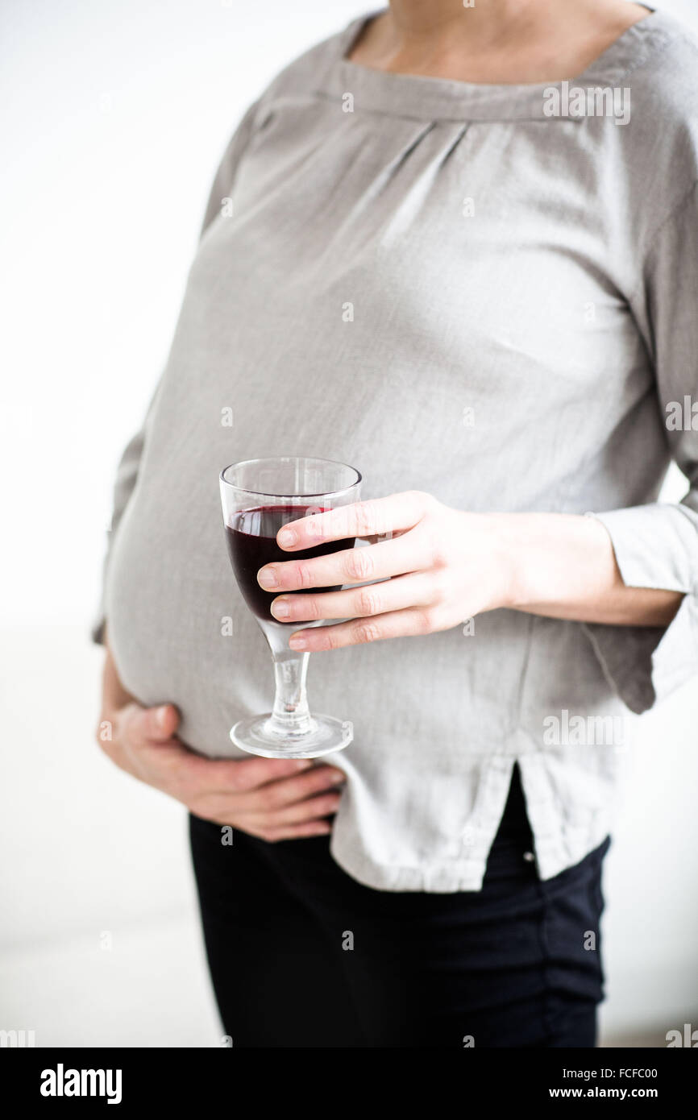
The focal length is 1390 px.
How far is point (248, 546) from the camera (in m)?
0.760
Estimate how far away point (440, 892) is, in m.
0.921
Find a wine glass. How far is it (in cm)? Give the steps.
Pixel: (259, 548)
Opposite edges: (279, 458), (288, 756)
Span in the image = sqrt((288 - 279)^2 + (756 - 458)^2) = 298 px
Physical span ≈ 17.0 cm
Depth = focal length * physical span / span in the image = 1390 * 17.0 / 298 = 79.3 cm
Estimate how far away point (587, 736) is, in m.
0.934
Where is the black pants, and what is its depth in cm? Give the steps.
Pixel: (399, 949)
Opposite edges: (204, 935), (600, 965)
Span in the image = sqrt((600 - 204)^2 + (965 - 935)^2) = 397 px
Physical span ≈ 27.1 cm
Depth = focal length * physical span / span in the image = 1390 * 27.1 / 397 = 94.9 cm
